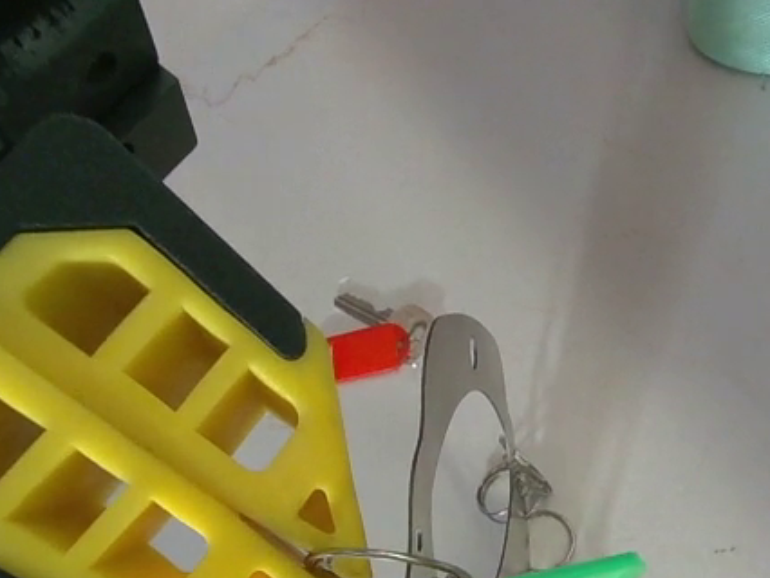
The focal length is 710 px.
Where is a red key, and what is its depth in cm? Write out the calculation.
Location: (371, 351)
Opposite edges: (365, 329), (376, 375)
Span in pixels = √((376 - 365)² + (375 - 329)²) = 47 px
Real span ≈ 2.1 cm
Distance from the camera = focal length × real span / span in pixels = 710 × 2.1 / 47 = 31.7 cm
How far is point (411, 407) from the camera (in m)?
0.30
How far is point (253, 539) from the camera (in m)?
0.09
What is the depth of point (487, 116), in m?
0.35
